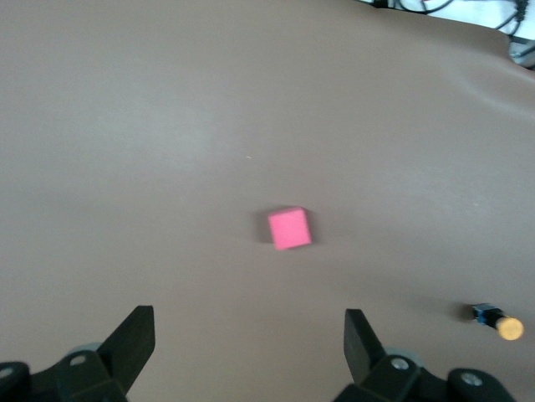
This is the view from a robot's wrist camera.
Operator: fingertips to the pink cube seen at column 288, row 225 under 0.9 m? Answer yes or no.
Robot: yes
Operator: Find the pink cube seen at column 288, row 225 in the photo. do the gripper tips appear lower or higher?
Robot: lower
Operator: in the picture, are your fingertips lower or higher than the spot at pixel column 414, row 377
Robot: higher
